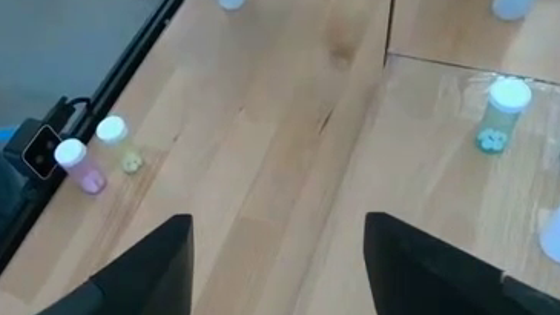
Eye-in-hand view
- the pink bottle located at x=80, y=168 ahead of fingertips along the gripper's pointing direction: 32.5cm
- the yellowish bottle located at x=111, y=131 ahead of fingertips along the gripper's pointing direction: 32.9cm
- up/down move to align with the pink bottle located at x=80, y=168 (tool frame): 12.0cm down
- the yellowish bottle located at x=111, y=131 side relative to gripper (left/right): Left
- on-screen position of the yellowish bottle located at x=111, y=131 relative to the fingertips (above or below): Above
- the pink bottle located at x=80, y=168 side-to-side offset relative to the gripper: 16.0cm left
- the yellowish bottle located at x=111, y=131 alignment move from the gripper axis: 12.9cm left / 8.5cm down
